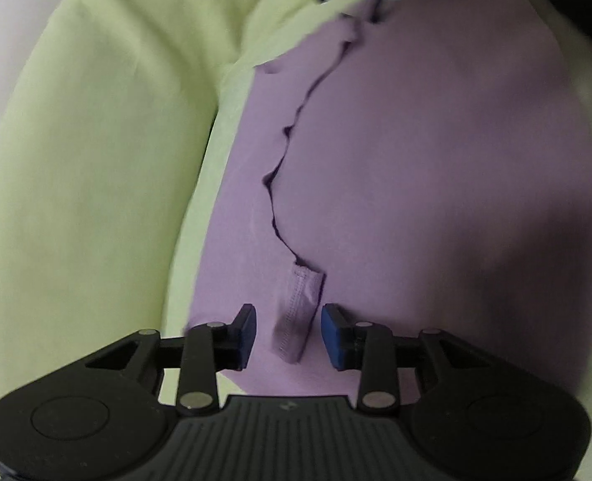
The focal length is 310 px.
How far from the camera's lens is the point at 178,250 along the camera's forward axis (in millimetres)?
535

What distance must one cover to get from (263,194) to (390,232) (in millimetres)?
139

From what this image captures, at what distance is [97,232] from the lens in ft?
1.48

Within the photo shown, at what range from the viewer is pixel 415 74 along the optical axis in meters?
0.17

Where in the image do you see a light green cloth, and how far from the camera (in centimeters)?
(86, 178), 43.6 centimeters

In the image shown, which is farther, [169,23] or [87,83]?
[169,23]

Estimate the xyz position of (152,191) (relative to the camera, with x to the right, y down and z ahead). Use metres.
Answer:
(-0.256, -0.087, 0.511)

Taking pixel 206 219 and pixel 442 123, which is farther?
pixel 206 219

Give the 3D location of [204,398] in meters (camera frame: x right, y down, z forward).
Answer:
(-0.020, 0.035, 0.060)

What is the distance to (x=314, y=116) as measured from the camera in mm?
238

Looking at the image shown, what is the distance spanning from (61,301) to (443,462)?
565 millimetres

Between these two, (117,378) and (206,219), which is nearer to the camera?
(117,378)

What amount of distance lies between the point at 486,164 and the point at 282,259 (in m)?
0.15

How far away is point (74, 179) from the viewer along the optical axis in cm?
42.3

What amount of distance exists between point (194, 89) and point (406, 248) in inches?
23.32

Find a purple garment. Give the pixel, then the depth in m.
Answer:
(420, 168), 0.153 m

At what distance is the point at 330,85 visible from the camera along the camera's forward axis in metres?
0.23

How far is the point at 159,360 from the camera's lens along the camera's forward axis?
0.09 m

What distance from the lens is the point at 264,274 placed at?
24.2cm
